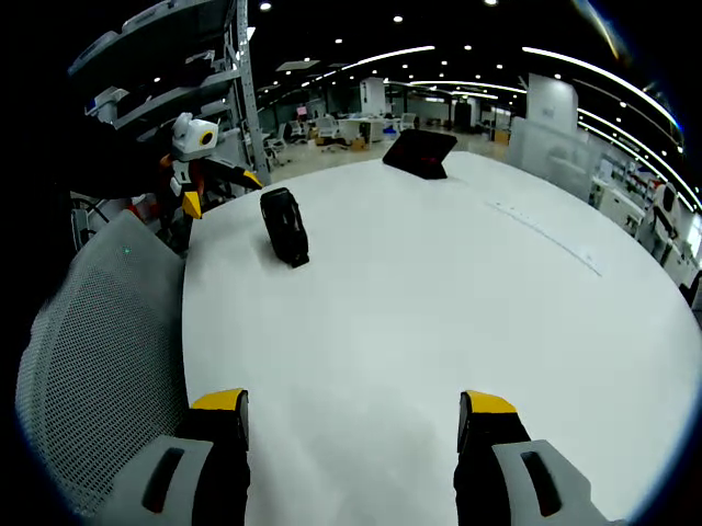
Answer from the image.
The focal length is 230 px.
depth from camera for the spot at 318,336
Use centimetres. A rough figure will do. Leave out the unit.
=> 21
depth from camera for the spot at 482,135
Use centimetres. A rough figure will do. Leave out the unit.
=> 410
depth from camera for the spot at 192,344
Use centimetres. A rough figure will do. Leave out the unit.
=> 20
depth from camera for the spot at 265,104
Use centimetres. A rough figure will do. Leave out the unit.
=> 445
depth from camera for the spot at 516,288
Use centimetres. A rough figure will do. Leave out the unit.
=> 22
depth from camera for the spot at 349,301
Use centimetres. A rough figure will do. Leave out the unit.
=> 23
